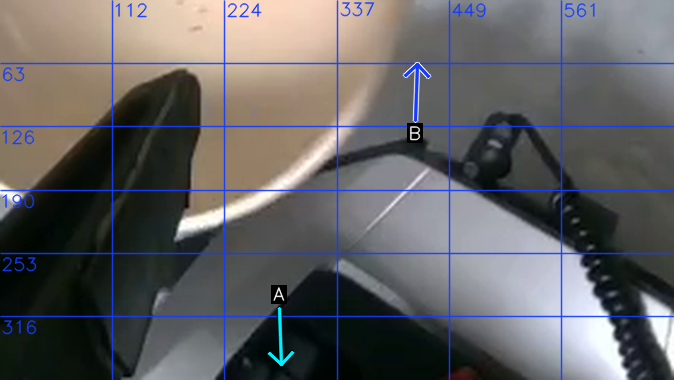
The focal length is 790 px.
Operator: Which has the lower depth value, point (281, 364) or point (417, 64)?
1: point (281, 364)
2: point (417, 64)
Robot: 1: point (281, 364)
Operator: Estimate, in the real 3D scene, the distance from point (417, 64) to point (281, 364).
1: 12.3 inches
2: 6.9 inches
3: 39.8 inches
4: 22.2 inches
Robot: 1: 12.3 inches
